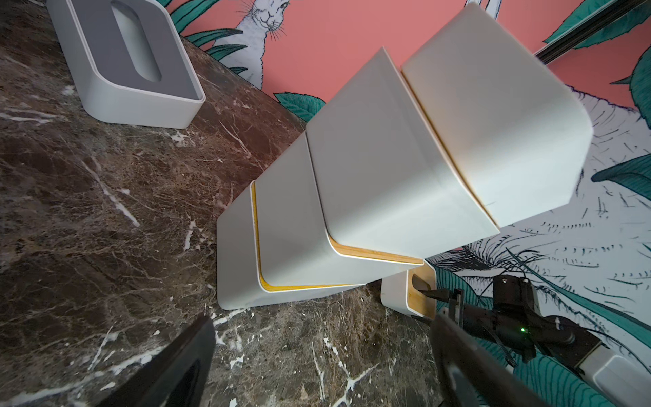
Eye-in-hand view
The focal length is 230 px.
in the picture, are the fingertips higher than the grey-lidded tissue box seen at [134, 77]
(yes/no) no
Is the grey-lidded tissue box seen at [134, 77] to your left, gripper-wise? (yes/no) yes
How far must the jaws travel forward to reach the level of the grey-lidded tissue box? ~23.7cm
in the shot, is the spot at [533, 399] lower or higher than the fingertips lower
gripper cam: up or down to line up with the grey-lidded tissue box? up
